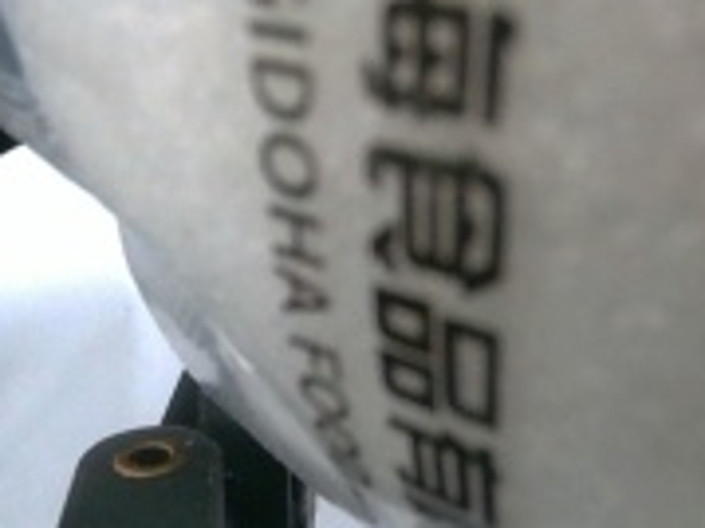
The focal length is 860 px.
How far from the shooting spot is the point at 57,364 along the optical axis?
300 mm

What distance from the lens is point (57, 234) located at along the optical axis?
1.147 feet

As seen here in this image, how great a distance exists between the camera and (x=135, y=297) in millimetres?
306

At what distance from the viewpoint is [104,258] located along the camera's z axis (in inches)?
12.90

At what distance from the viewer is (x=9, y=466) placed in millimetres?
276
